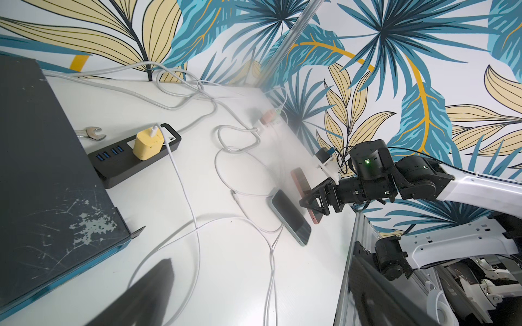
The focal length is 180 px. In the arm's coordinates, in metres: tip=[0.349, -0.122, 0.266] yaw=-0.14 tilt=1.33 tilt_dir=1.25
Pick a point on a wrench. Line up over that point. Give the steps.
Wrench: pixel (87, 132)
Going straight down, the gripper lands at: (146, 323)
Offset right in the image ≈ -0.190 m
Offset up in the image ≈ 0.223 m
Image right, in the arm's axes = (cos(yaw), sin(yaw)) = (cos(-0.14), sin(-0.14)) = (0.990, -0.140)
Image up, in the arm's axes = (-sin(yaw), cos(yaw)) = (0.140, 0.990)
Move = offset right × image right + offset up × image up = -0.190 × (0.990, -0.140) + 0.223 × (0.140, 0.990) = (-0.157, 0.247) m
Goal = tip + move = (0.349, -0.122) + (-0.157, 0.247) = (0.192, 0.125) m
Length of the move = √((-0.157)² + 0.247²) = 0.293 m
Lined up before the move (within 0.02 m)? 0.293 ≥ 0.02, so no
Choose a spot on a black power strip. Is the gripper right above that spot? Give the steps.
Black power strip: pixel (117, 164)
Going straight down, the gripper lands at: (146, 323)
Offset right in the image ≈ -0.123 m
Offset up in the image ≈ 0.171 m
Image right, in the arm's axes = (cos(yaw), sin(yaw)) = (cos(-0.14), sin(-0.14)) = (0.990, -0.140)
Image up, in the arm's axes = (-sin(yaw), cos(yaw)) = (0.140, 0.990)
Move = offset right × image right + offset up × image up = -0.123 × (0.990, -0.140) + 0.171 × (0.140, 0.990) = (-0.098, 0.187) m
Goal = tip + move = (0.349, -0.122) + (-0.098, 0.187) = (0.251, 0.065) m
Length of the move = √((-0.098)² + 0.187²) = 0.211 m
Lined up (within 0.02 m)? 0.211 ≥ 0.02, so no
